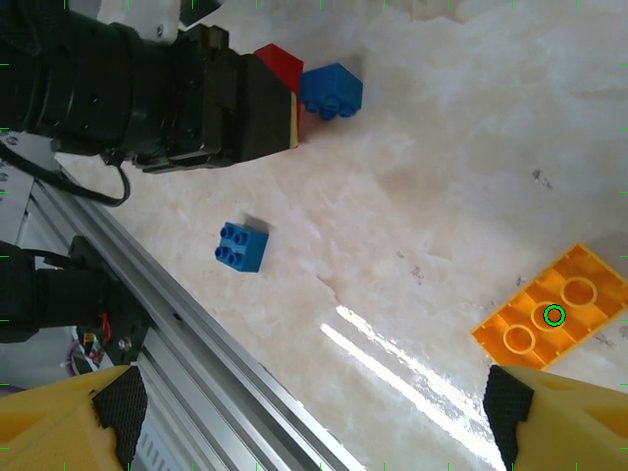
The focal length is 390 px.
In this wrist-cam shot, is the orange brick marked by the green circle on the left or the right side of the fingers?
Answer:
right
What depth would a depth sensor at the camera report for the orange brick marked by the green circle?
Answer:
about 0.167 metres
